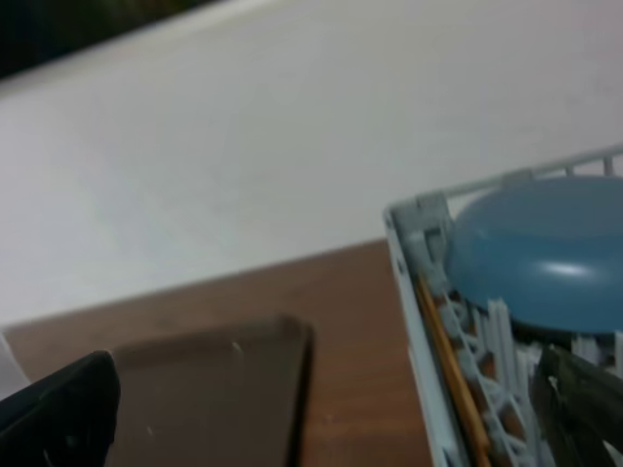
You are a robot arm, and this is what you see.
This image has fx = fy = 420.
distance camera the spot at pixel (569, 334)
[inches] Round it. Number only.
11
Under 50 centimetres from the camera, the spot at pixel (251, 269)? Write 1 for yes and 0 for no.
0
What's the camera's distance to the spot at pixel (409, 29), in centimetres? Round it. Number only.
52
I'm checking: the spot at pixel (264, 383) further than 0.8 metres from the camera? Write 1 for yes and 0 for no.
0
